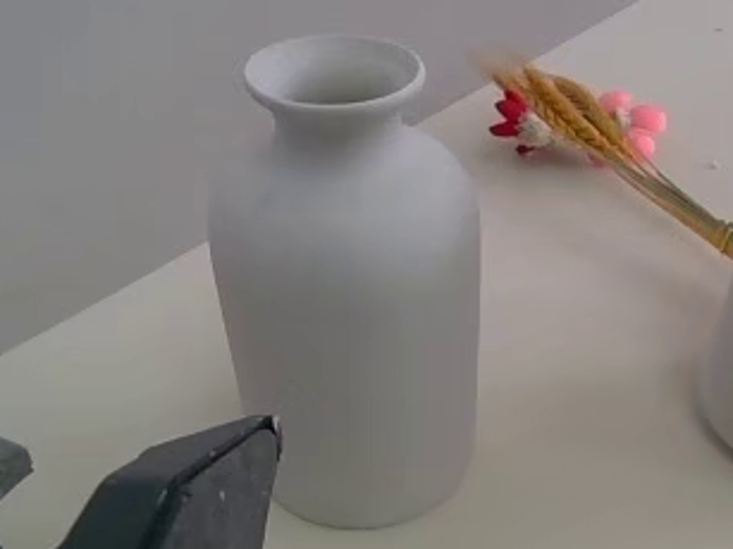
Guess how far the spot at (x=411, y=471) is from the lens.
(A) 192 millimeters (B) 292 millimeters
(B)
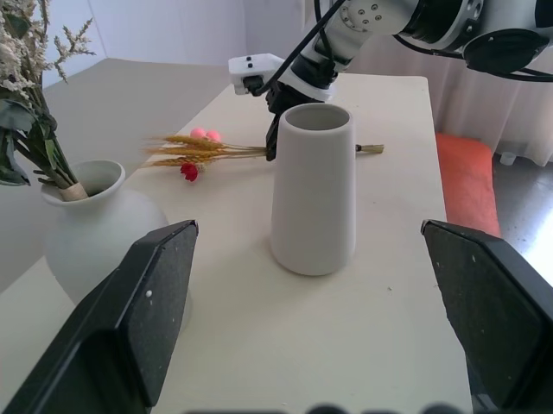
Guess how far the spot at (x=281, y=171) is from the lens.
(A) 489 millimeters (B) 1654 millimeters (C) 266 millimeters (D) 900 millimeters
(C)
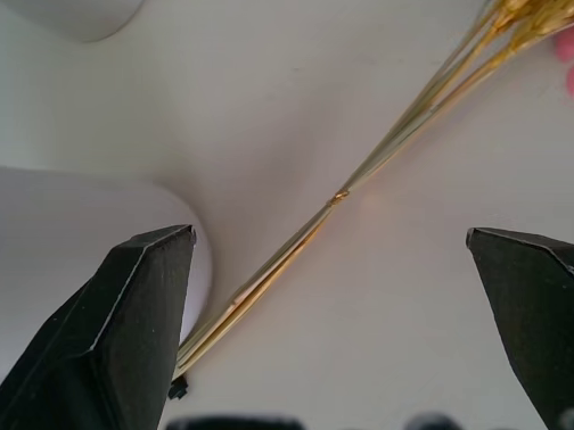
Guess how far the spot at (x=155, y=347) is from the lens.
(A) 77 millimeters (B) 113 millimeters (C) 36 millimeters (D) 53 millimeters
(A)
